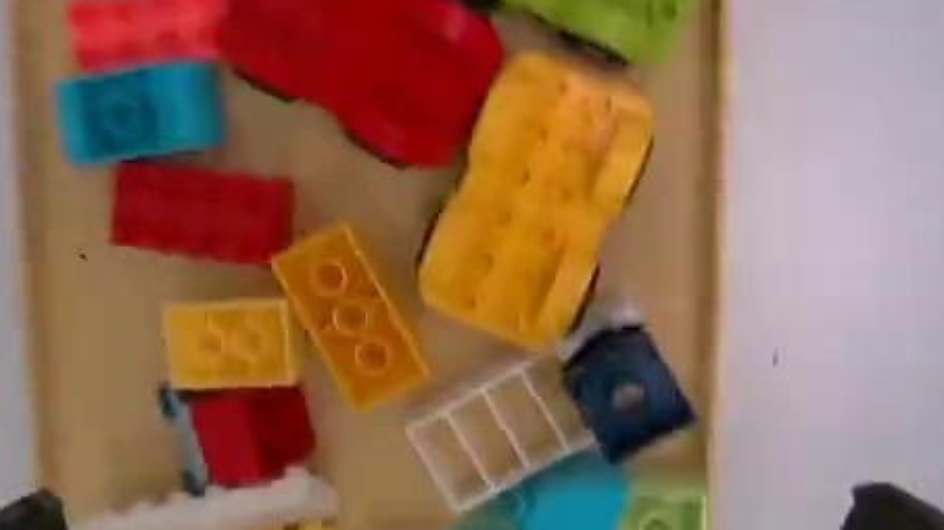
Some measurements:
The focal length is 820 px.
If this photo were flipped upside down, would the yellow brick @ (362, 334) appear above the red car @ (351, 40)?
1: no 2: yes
2
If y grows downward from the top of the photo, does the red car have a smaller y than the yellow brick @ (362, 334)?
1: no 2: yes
2
